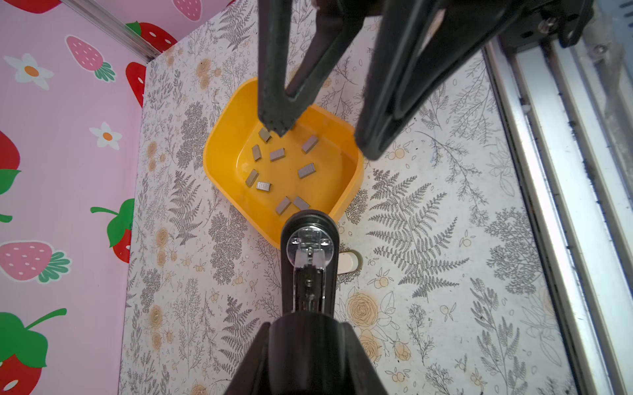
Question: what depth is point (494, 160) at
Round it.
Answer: Around 0.25 meters.

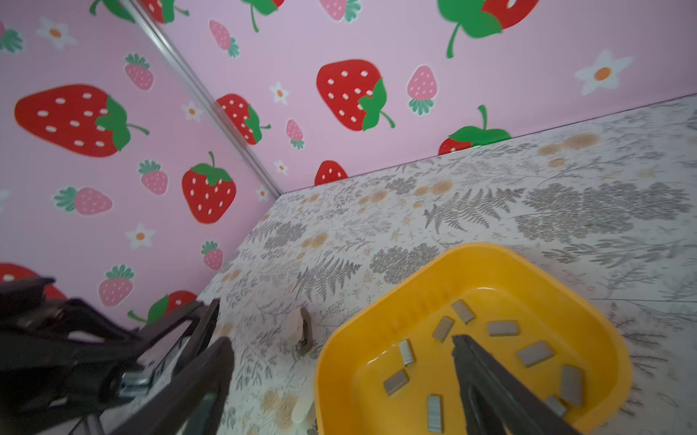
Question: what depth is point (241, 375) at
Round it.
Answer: Around 0.41 meters.

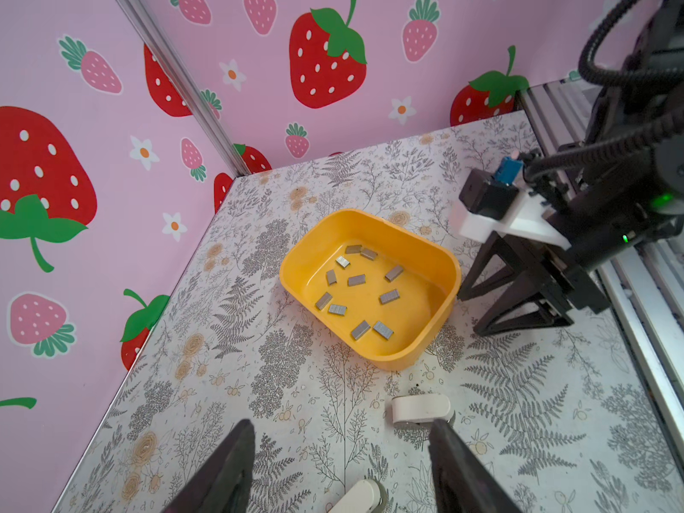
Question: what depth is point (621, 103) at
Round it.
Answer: Around 0.23 meters.

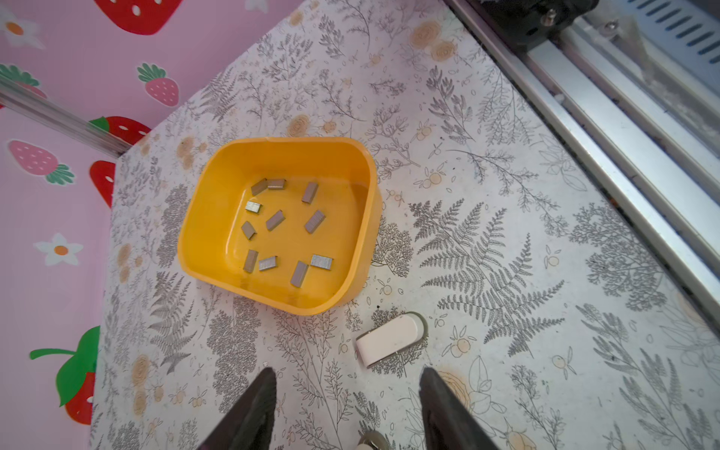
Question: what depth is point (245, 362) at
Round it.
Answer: Around 0.31 meters.

